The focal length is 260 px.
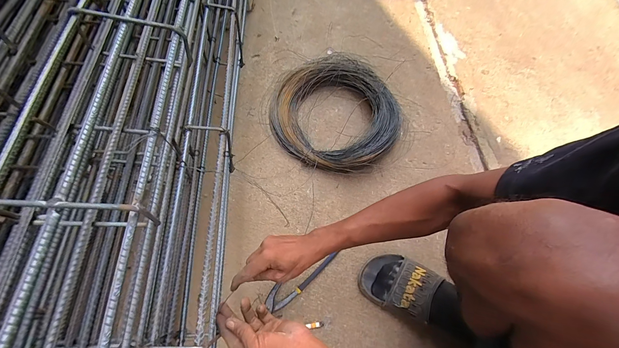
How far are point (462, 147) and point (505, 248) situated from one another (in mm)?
602

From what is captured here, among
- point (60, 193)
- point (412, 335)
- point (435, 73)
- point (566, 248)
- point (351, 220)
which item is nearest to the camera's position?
point (566, 248)

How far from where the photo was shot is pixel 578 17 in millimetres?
929

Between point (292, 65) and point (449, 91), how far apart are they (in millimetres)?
484

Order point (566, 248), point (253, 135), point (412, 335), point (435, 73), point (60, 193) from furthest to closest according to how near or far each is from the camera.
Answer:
1. point (435, 73)
2. point (253, 135)
3. point (412, 335)
4. point (60, 193)
5. point (566, 248)

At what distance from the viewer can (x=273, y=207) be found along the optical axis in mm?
613

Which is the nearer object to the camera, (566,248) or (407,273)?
(566,248)

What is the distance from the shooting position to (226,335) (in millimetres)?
389

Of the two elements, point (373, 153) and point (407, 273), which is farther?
point (373, 153)

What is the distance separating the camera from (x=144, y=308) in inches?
12.89

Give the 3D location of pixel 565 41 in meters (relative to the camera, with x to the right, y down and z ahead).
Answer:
(0.851, -0.442, 0.880)

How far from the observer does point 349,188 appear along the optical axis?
2.112 feet

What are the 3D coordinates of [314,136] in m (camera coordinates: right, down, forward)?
(0.014, -0.100, 0.702)

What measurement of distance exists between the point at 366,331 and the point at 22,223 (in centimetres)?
54.2

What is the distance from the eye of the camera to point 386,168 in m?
0.658

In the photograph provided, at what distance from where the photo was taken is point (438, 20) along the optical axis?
91.7cm

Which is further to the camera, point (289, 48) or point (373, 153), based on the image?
point (289, 48)

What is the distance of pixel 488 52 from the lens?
850mm

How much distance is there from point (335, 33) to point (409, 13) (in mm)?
290

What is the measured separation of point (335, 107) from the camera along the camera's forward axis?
74.9 cm

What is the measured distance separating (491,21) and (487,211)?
1019mm

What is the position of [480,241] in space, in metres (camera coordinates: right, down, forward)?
(0.129, 0.051, 0.199)

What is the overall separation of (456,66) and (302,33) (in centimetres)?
50.7
